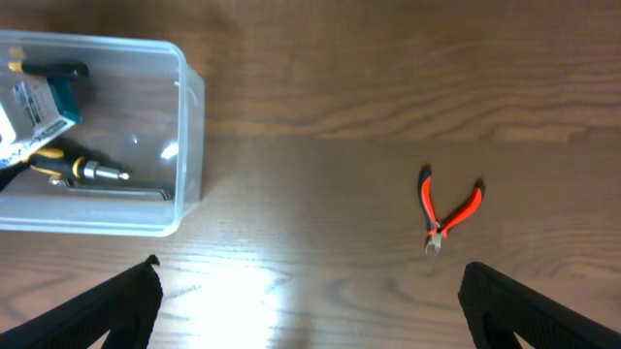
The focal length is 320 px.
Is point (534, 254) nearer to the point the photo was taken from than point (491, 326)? No
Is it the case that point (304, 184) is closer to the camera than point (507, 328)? No
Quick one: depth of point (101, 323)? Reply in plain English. It's 2.7 inches away.
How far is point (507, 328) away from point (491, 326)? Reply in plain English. roughly 0.2 inches
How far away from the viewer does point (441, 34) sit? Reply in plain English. I'd say 15.3 inches.
